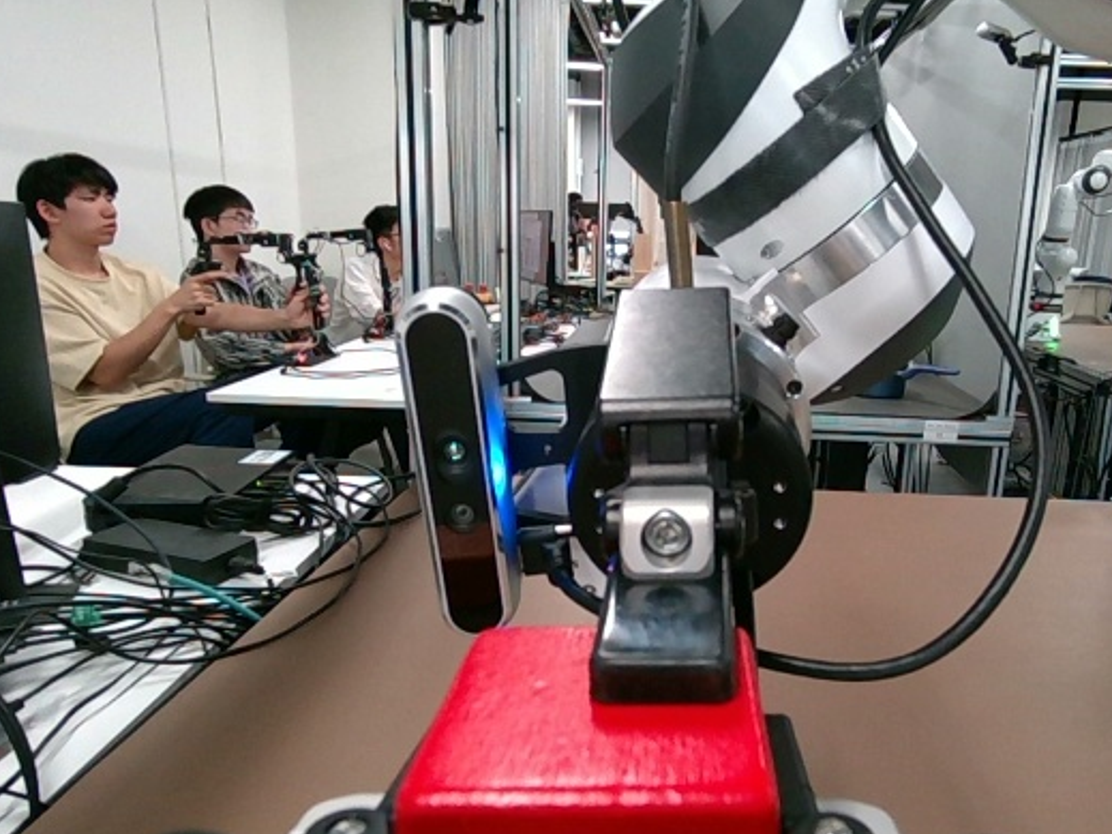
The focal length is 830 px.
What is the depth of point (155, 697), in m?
0.746
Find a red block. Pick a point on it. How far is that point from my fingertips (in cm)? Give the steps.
Where the fingertips would meet: pixel (612, 756), depth: about 16.4 cm
Red block: pixel (564, 820), depth: about 9.9 cm
Ahead = object depth - fingertip depth = 9.9 - 16.4 = -6.5 cm
Right of the fingertips: about -0.2 cm
Down from the fingertips: about -1.7 cm
Total distance = sqrt(ahead^2 + right^2 + down^2) = sqrt((-6.5)^2 + (-0.2)^2 + (-1.7)^2) = 6.7 cm
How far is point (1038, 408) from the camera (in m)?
0.371
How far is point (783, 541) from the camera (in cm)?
26.2
